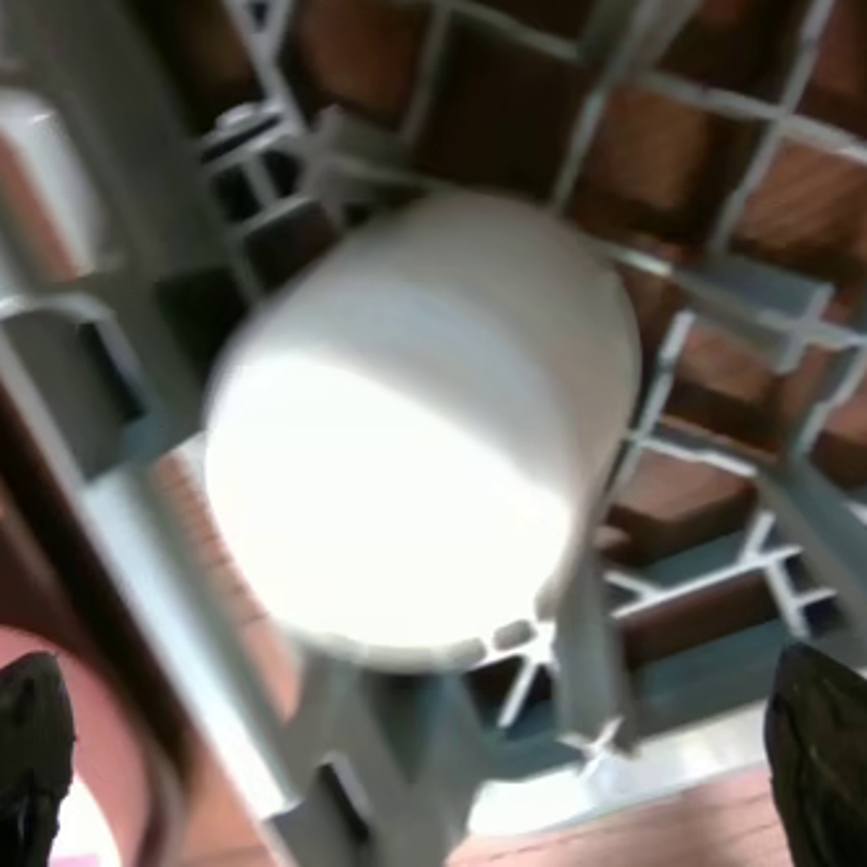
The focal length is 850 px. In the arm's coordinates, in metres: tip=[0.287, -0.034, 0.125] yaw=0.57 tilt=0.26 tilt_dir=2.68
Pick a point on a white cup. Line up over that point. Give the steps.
White cup: pixel (419, 408)
Going straight down, the gripper lands at: (436, 586)
Offset right in the image ≈ -0.002 m
Offset up in the image ≈ 0.028 m
Image right, in the arm's axes = (cos(yaw), sin(yaw)) = (cos(0.57), sin(0.57)) = (0.842, 0.540)
Image up, in the arm's axes = (-sin(yaw), cos(yaw)) = (-0.540, 0.842)
Move = offset right × image right + offset up × image up = -0.002 × (0.842, 0.540) + 0.028 × (-0.540, 0.842) = (-0.017, 0.022) m
Target = tip + move = (0.287, -0.034) + (-0.017, 0.022) = (0.270, -0.012) m
Length of the move = √((-0.017)² + 0.022²) = 0.028 m
Lined up before the move (within 0.02 m)? 0.028 ≥ 0.02, so no
